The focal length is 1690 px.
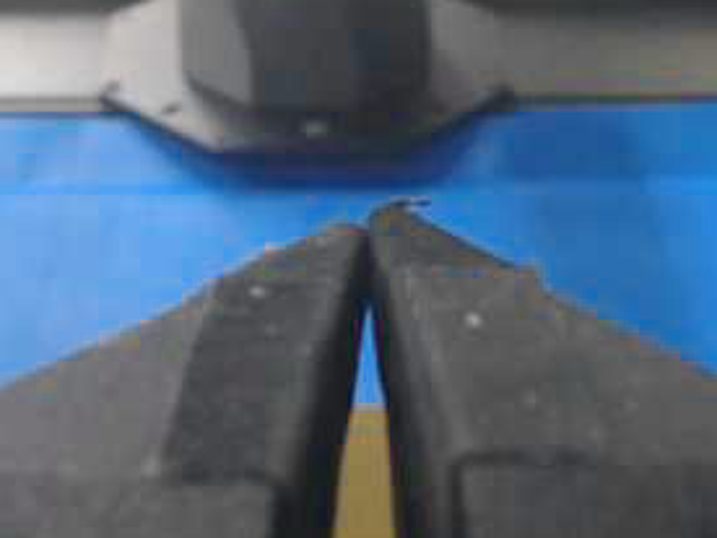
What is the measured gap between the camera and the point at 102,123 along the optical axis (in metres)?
0.702

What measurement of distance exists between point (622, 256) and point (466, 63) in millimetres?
150

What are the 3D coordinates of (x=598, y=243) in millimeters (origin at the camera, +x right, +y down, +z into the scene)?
(86, -9, 607)

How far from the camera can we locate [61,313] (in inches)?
23.11

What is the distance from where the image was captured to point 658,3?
797 mm

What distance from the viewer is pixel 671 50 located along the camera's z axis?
760 millimetres

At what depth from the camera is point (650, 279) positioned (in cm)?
58.9

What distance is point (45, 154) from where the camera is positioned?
67.8 cm

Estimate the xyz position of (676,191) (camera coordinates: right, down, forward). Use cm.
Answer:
(12.0, -2.9, 64.0)

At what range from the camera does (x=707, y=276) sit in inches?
23.31

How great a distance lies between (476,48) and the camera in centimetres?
73.1

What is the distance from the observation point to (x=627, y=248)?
1.984 ft

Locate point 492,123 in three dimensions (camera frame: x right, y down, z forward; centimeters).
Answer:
(5.4, -5.9, 68.0)

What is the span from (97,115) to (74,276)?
120 mm
